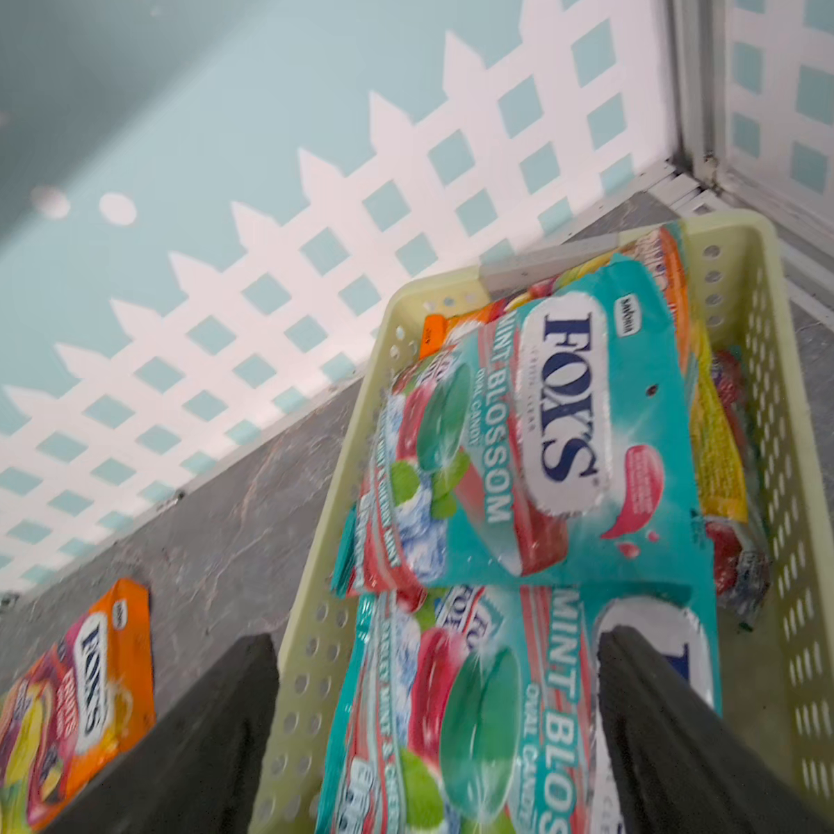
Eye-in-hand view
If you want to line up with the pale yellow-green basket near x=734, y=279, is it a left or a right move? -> Looks like right.
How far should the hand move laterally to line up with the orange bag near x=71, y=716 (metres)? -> Probably 0.277 metres left.
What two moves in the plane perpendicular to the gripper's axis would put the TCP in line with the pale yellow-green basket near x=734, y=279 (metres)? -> You'd move 0.151 metres right and 0.035 metres up.
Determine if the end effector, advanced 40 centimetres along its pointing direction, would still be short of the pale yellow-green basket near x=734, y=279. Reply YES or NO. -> NO
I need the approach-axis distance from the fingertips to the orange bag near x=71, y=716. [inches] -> Around 6.0 inches forward.
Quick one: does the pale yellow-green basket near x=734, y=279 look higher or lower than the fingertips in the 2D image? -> The pale yellow-green basket near x=734, y=279 is higher in the 2D image.
